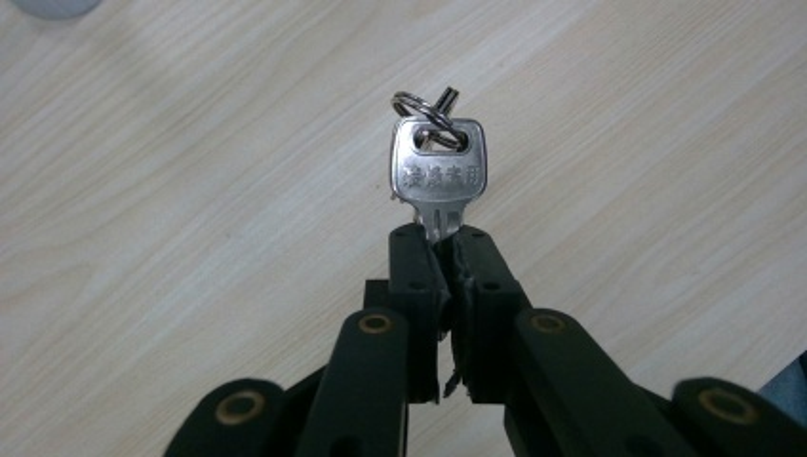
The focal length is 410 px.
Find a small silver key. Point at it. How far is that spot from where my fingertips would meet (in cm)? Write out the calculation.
Where the fingertips would meet: at (438, 256), depth ~ 11.4 cm
Small silver key: at (438, 178), depth ~ 11.6 cm
Ahead = object depth - fingertip depth = 11.6 - 11.4 = 0.2 cm
Right of the fingertips ~ 0.0 cm
Down from the fingertips ~ -2.2 cm
Total distance = sqrt(ahead**2 + right**2 + down**2) = sqrt(0.2**2 + 0.0**2 + (-2.2)**2) = 2.2 cm
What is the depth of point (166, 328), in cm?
19.6
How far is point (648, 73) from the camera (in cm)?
20.7
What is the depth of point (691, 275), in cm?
19.6
